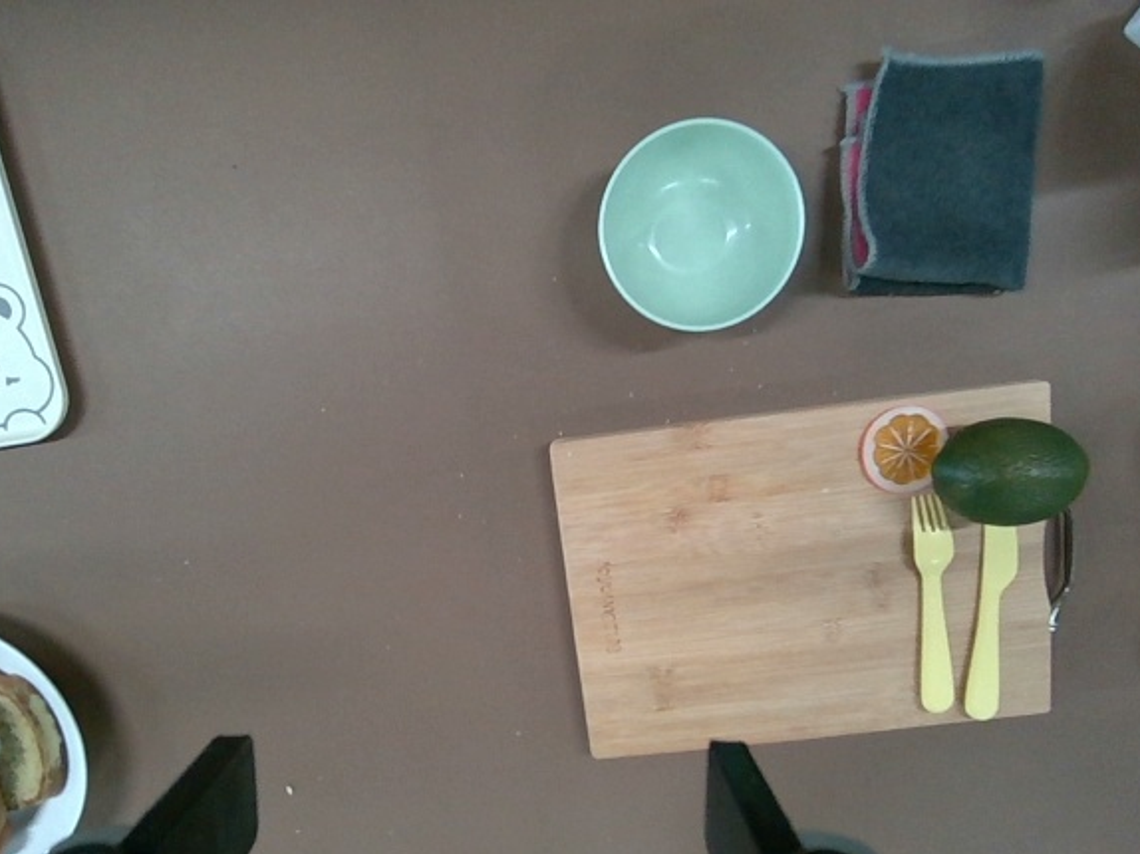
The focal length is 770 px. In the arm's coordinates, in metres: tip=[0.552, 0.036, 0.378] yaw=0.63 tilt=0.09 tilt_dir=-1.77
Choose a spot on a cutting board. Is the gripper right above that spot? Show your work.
Cutting board: at (743, 580)
Spot straight below the gripper: (552, 473)
Error right in the picture: about 0.131 m
Error up in the picture: about -0.075 m
Picture right, in the arm's axes = (cos(yaw), sin(yaw)) = (cos(0.63), sin(0.63)) = (0.808, 0.589)
Picture up, in the arm's axes = (-sin(yaw), cos(yaw)) = (-0.589, 0.808)
Move = error right * picture right + error up * picture up = 0.131 * (0.808, 0.589) + (-0.075) * (-0.589, 0.808) = (0.150, 0.017) m
Target = tip + move = (0.552, 0.036) + (0.150, 0.017) = (0.702, 0.053) m
Distance to move = sqrt(0.150^2 + 0.017^2) = 0.151 m
Lined up (within 0.02 m)? 0.151 >= 0.02, so no
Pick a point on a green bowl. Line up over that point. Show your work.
Green bowl: at (704, 203)
Spot straight below the gripper: (552, 473)
Error right in the picture: about 0.097 m
Error up in the picture: about 0.173 m
Picture right, in the arm's axes = (cos(yaw), sin(yaw)) = (cos(0.63), sin(0.63)) = (0.808, 0.589)
Picture up, in the arm's axes = (-sin(yaw), cos(yaw)) = (-0.589, 0.808)
Move = error right * picture right + error up * picture up = 0.097 * (0.808, 0.589) + 0.173 * (-0.589, 0.808) = (-0.024, 0.197) m
Target = tip + move = (0.552, 0.036) + (-0.024, 0.197) = (0.528, 0.233) m
Distance to move = sqrt((-0.024)^2 + 0.197^2) = 0.198 m
Lined up already (within 0.02 m)? 0.198 >= 0.02, so no
